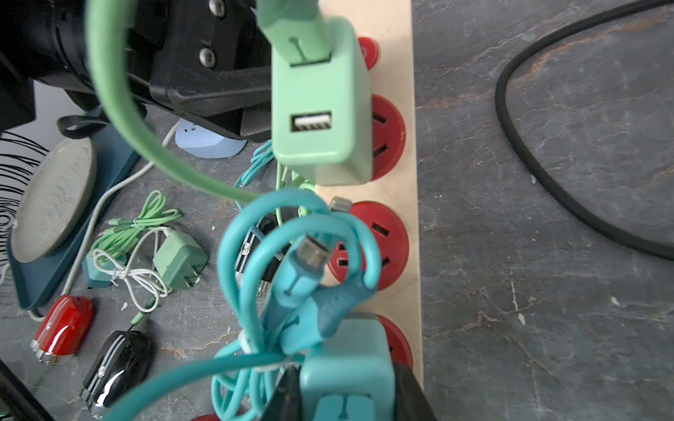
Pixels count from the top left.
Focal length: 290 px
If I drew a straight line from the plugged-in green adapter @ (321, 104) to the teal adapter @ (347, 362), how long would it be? ~6.9 centimeters
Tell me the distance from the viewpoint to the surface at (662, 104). ~17.8 centimeters
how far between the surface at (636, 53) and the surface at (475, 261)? ~17.1 centimeters
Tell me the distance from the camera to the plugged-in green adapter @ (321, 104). ~8.7 centimeters
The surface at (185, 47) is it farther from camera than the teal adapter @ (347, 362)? Yes
